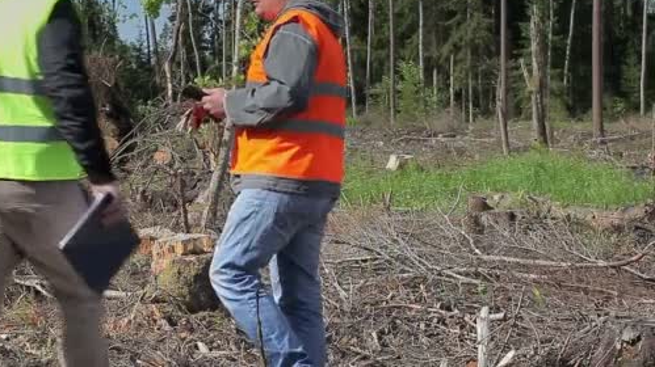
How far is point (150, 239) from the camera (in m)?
7.32
